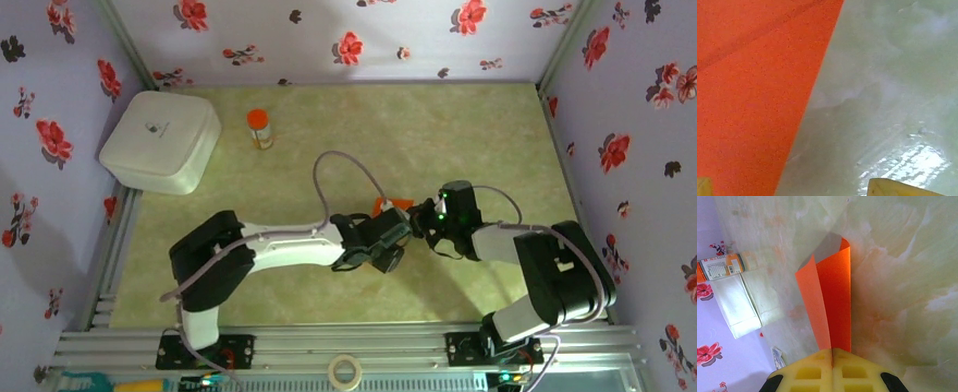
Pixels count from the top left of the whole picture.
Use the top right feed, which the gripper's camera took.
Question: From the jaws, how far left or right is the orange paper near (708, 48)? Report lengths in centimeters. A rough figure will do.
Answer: Roughly 3 centimeters left for the orange paper near (708, 48).

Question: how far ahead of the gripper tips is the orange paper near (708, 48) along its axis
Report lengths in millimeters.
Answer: The orange paper near (708, 48) is 47 millimeters ahead.

